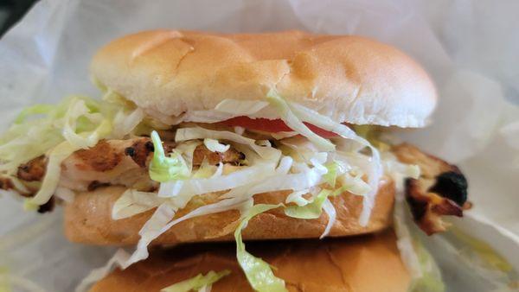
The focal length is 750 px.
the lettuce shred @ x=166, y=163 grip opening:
1.1 centimetres
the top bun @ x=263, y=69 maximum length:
11.4 centimetres
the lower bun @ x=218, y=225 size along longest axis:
10.8 centimetres
